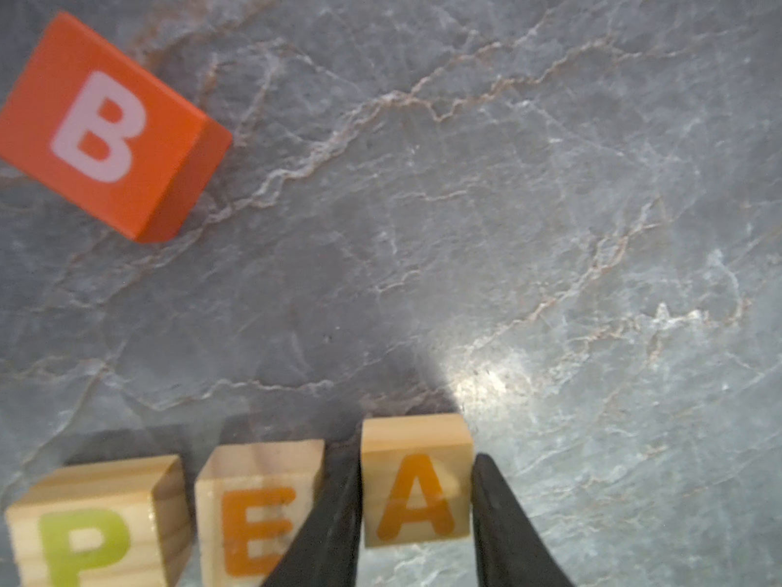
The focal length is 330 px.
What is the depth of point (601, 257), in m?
0.102
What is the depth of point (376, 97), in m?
0.084
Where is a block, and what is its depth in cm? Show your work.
Position in the image: (93, 127)
Edges: (68, 199), (148, 72)
Apparent size = √((148 − 68)² + (199 − 72)²) = 150 px
True size ≈ 2.8 cm
Depth = focal length × true size / apparent size = 330 × 2.8 / 150 = 6.2 cm
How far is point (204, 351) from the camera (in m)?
0.087
